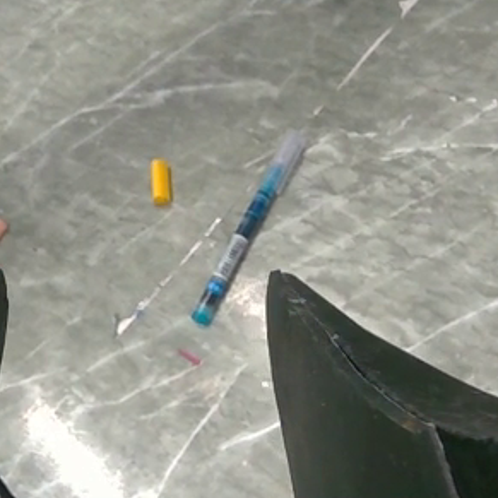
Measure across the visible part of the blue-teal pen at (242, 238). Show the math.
Real size ≈ 14.2 cm
Endpoints: (197, 323), (300, 133)
Size in the image = sqrt((300 - 197)^2 + (323 - 133)^2) = 216 px
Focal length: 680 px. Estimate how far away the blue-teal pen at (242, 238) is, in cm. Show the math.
Distance from the camera = focal length * real size / size in the image = 680 * 14.2 / 216 = 44.7 cm
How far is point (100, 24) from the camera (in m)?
0.577
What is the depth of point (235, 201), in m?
0.442
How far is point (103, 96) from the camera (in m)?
0.534
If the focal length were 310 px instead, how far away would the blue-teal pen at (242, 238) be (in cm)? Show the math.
Distance from the camera = focal length * real size / size in the image = 310 * 14.2 / 216 = 20.4 cm
